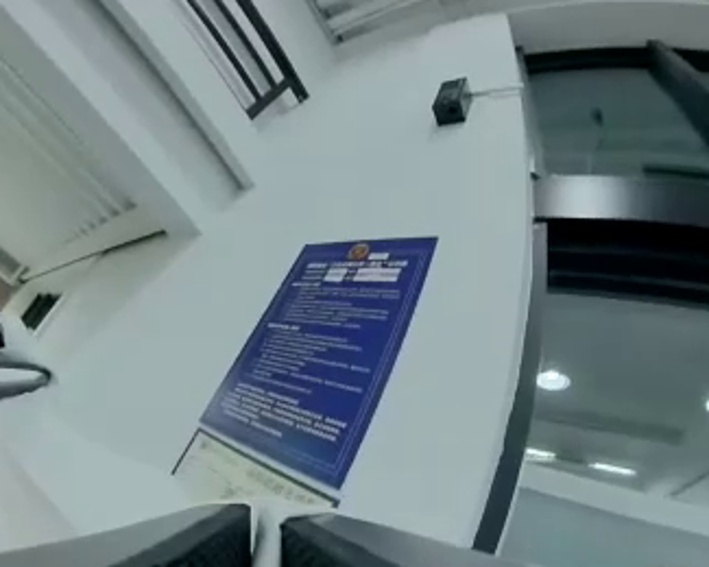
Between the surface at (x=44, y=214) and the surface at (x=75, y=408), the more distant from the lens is the surface at (x=44, y=214).
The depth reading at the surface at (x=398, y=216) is 0.73 m.
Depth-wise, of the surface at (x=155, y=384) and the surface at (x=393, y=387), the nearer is the surface at (x=393, y=387).
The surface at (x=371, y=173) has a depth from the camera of 0.92 m.
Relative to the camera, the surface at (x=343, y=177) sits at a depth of 0.98 m.
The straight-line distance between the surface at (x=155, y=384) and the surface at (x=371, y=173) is 0.78 m.
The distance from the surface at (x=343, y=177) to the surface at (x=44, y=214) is 2.93 m.
